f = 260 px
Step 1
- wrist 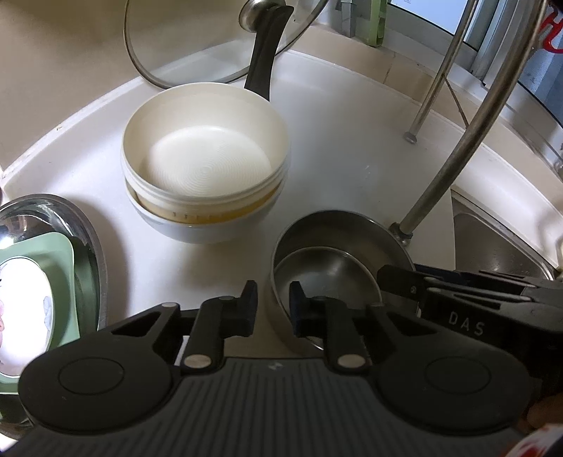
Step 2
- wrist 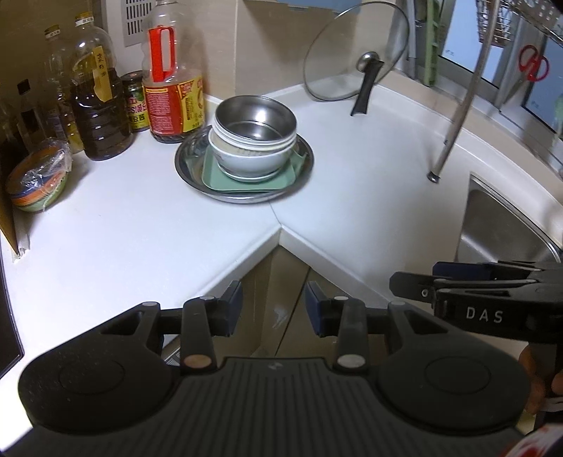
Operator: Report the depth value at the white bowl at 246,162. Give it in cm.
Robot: I'd say 33.1 centimetres.
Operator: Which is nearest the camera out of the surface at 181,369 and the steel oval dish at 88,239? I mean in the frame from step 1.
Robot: It's the surface at 181,369.
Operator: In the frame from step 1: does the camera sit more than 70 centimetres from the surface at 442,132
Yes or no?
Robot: no
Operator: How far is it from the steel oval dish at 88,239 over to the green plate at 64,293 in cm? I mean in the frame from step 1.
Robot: 5.1 centimetres or so.
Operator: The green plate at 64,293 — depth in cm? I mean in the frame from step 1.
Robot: Around 15.1 centimetres.
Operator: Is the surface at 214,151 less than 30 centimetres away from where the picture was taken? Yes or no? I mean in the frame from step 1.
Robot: yes
